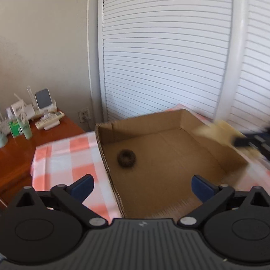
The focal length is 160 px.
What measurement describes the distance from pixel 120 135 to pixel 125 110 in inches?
20.92

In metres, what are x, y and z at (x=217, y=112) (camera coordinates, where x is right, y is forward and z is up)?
(0.277, 0.465, 0.079)

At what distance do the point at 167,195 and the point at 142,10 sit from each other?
700 mm

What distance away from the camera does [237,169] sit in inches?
10.49

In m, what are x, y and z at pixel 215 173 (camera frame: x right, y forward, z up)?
(0.174, 0.298, -0.083)

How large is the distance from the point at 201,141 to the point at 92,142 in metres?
0.290

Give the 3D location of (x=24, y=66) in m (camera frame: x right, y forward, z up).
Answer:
(-0.570, 0.585, 0.352)

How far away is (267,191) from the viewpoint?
9.63 inches

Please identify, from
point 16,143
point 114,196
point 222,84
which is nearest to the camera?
point 114,196

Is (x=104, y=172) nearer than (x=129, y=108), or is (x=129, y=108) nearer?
(x=104, y=172)

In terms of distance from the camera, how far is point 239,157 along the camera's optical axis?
257 millimetres

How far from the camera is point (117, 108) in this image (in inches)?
37.13

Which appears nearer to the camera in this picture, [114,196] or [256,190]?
[256,190]

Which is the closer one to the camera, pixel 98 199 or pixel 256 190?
pixel 256 190

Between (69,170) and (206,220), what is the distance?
32.9 centimetres

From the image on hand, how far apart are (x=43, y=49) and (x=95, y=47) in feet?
1.054

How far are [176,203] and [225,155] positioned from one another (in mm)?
157

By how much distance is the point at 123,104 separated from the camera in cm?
88.9

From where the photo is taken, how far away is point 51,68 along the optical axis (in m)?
0.707

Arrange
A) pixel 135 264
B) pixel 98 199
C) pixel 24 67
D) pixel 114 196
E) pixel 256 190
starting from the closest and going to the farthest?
pixel 135 264, pixel 256 190, pixel 114 196, pixel 98 199, pixel 24 67

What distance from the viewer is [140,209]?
9.49 inches

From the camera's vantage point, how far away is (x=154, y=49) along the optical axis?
57.9cm

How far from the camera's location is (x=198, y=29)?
40.9cm
